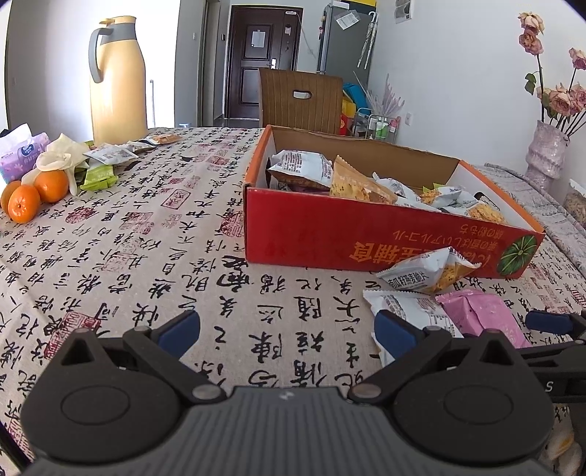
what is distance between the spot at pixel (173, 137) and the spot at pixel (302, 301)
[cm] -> About 48.0 cm apart.
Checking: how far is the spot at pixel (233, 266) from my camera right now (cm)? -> Its depth is about 22.3 cm.
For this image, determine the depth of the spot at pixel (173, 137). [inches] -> About 20.1 in from the camera.
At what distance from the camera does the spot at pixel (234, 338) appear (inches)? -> Roughly 6.6 in.
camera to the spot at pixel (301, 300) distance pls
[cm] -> It's 20.0 cm away.
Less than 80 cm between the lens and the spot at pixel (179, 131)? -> Yes.
